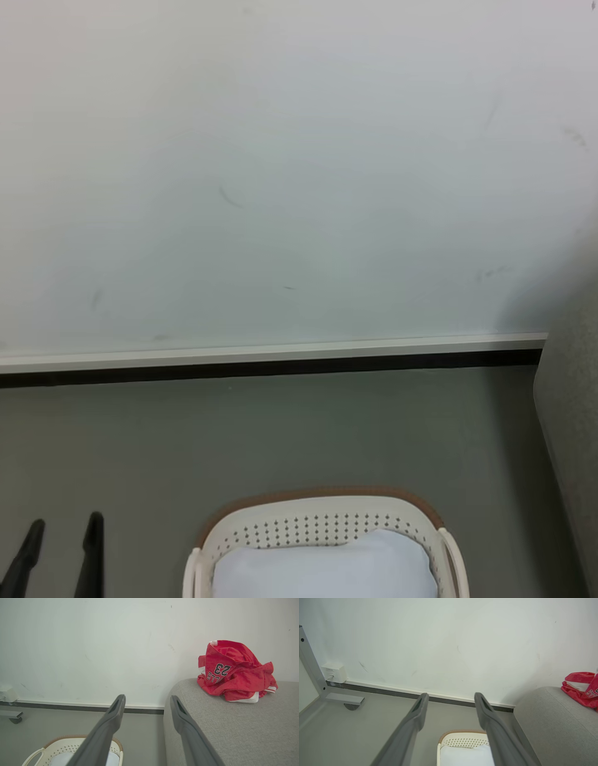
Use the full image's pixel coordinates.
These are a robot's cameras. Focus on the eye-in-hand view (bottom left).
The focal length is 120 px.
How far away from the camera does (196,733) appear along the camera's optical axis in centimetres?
6.8

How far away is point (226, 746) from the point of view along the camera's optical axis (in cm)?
21.0

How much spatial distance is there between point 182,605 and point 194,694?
373mm

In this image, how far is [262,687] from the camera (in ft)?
0.875

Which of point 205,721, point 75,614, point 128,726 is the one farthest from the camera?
point 128,726

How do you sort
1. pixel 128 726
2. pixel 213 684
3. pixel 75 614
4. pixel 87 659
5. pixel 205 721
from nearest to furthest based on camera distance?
pixel 205 721
pixel 213 684
pixel 75 614
pixel 87 659
pixel 128 726

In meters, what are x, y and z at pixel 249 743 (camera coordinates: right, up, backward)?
(0.193, -0.100, -0.204)

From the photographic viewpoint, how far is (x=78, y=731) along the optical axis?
64.3 centimetres

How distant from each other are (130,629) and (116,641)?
0.088 meters

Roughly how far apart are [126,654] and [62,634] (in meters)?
0.319

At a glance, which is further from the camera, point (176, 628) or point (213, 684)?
point (176, 628)

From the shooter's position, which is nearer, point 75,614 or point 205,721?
point 205,721

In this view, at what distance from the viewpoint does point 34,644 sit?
552 mm

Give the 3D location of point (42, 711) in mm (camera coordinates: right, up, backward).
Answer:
(-746, -142, -765)

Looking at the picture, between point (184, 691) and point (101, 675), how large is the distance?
46.7cm

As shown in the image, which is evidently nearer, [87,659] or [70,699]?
[87,659]

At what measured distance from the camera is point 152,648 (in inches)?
21.67

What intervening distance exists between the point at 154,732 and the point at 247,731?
488mm

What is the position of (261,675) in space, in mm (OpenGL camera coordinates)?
(276, 37, -261)

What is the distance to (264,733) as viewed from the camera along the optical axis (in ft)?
0.700

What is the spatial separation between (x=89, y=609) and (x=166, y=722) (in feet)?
1.905

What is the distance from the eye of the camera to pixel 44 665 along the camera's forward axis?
614 mm

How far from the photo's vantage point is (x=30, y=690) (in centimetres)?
71.5
